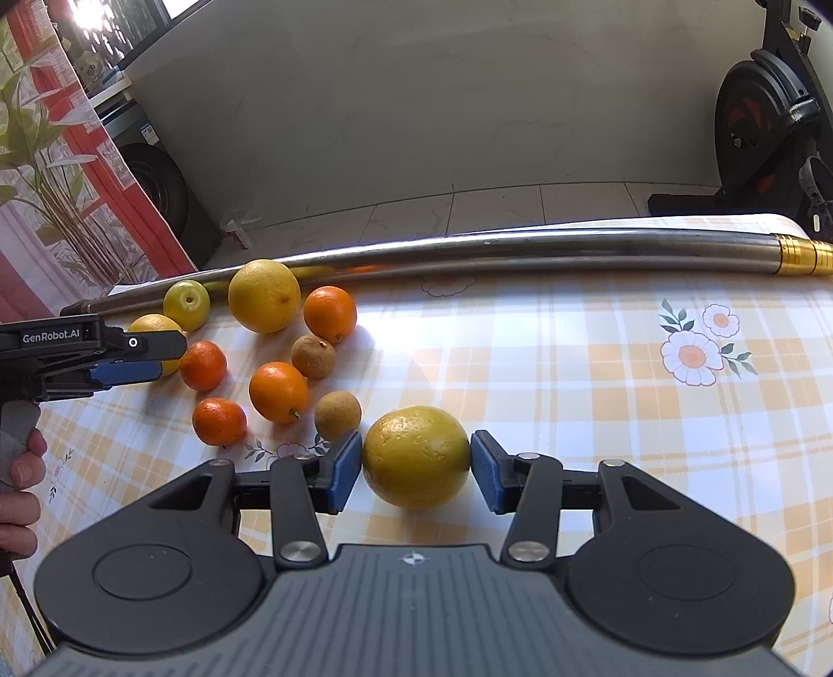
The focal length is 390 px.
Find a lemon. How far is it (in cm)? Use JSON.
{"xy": [264, 292], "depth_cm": 25.6}
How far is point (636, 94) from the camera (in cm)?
83.3
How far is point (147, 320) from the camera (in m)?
0.273
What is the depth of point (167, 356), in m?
0.198
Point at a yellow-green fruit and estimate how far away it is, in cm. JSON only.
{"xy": [417, 456], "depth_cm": 12.2}
